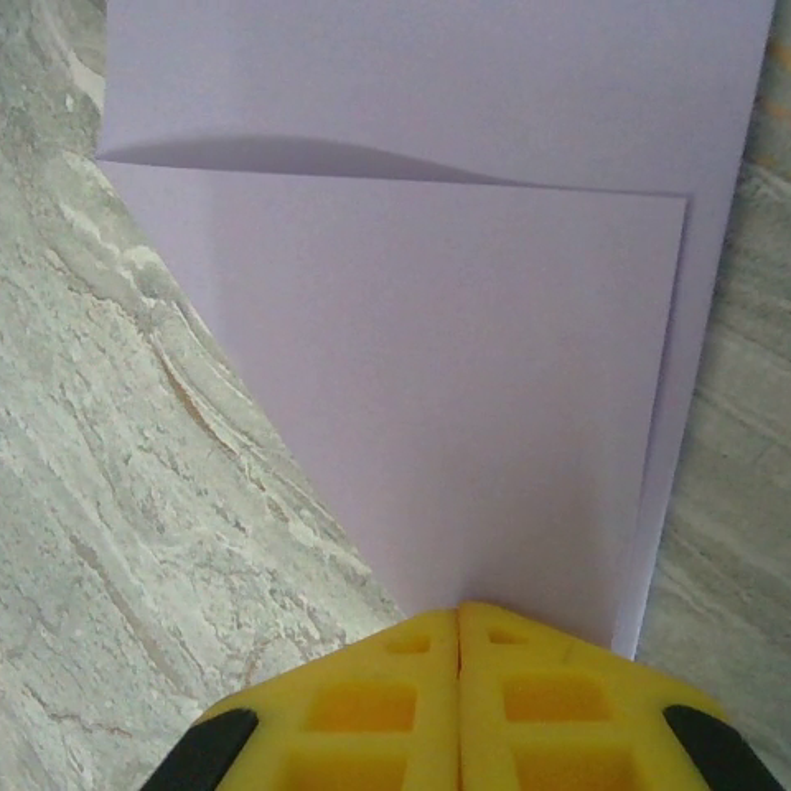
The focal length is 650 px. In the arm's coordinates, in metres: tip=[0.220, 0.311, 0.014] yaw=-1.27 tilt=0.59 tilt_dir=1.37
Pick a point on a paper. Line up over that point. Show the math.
Paper: at (429, 98)
Where the gripper would land: (467, 634)
Error right in the picture ≈ -0.002 m
Error up in the picture ≈ 0.074 m
Picture right, in the arm's axes = (cos(yaw), sin(yaw)) = (cos(-1.27), sin(-1.27)) = (0.296, -0.955)
Picture up, in the arm's axes = (-sin(yaw), cos(yaw)) = (0.955, 0.296)
Move = error right × picture right + error up × picture up = -0.002 × (0.296, -0.955) + 0.074 × (0.955, 0.296) = (0.070, 0.024) m
New position = tip + move = (0.220, 0.311) + (0.070, 0.024) = (0.290, 0.335) m
Distance to move = √(0.070² + 0.024²) = 0.074 m
Lined up before moving (within 0.02 m)? 0.074 ≥ 0.02, so no
